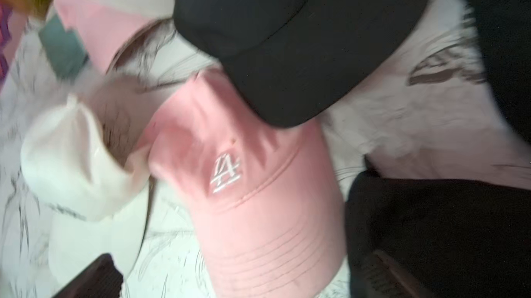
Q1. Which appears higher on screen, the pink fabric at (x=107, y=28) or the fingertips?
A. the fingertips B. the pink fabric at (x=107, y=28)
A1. B.

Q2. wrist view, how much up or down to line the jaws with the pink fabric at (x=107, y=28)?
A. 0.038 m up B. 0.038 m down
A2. A.

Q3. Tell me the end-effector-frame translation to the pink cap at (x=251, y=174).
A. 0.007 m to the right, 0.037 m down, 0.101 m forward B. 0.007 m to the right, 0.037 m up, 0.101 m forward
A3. A.

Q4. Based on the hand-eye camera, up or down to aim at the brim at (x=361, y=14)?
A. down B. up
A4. B.

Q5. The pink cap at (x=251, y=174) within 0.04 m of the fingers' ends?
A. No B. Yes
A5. A.

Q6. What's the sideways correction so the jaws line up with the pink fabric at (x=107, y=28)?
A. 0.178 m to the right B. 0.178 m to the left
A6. B.

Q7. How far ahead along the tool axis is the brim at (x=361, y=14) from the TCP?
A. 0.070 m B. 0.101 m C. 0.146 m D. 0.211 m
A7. C.

